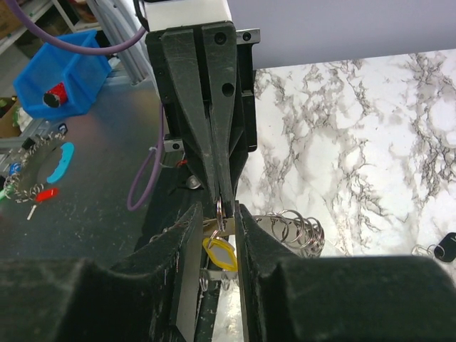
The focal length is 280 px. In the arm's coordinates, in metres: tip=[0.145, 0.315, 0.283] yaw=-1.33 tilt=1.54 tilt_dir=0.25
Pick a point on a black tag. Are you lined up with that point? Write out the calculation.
Black tag: pixel (442, 251)
Spot straight below the gripper: (266, 315)
Gap right in the picture: about 0.232 m
Gap up in the picture: about 0.060 m
Picture right, in the arm's axes = (cos(yaw), sin(yaw)) = (cos(-1.33), sin(-1.33)) = (0.238, -0.971)
Picture up, in the arm's axes = (-sin(yaw), cos(yaw)) = (0.971, 0.238)
Move = gap right * picture right + gap up * picture up = 0.232 * (0.238, -0.971) + 0.060 * (0.971, 0.238) = (0.113, -0.211) m
New position = tip + move = (0.145, 0.315) + (0.113, -0.211) = (0.258, 0.104) m
Distance to move = sqrt(0.113^2 + (-0.211)^2) = 0.239 m
Lined up (within 0.02 m)? 0.239 >= 0.02, so no
